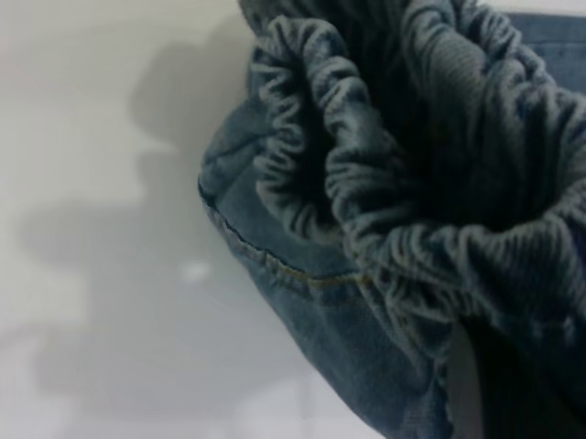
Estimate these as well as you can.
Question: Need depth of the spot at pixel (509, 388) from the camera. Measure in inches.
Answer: about 3.8 in

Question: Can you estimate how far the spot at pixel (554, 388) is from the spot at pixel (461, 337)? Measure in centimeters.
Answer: about 2.5 cm

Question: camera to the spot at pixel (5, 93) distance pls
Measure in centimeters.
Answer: about 27.2 cm

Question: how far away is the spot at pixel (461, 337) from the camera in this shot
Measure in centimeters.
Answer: about 12.2 cm

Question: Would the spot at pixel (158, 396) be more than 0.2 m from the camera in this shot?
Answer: yes

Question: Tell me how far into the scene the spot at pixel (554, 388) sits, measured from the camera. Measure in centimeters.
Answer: about 9.9 cm

